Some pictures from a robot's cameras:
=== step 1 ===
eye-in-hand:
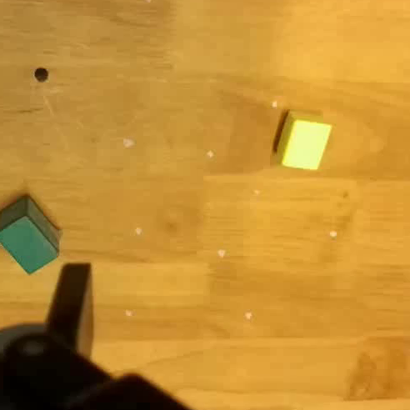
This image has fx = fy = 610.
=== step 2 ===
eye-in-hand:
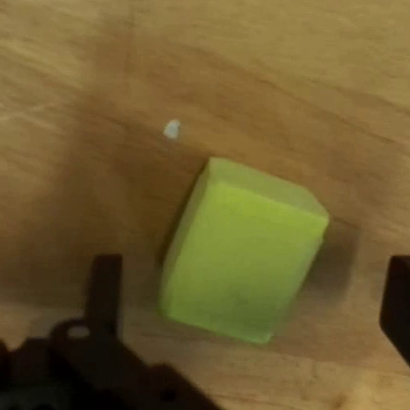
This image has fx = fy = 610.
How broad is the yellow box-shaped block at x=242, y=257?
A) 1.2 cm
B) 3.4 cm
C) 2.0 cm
B) 3.4 cm

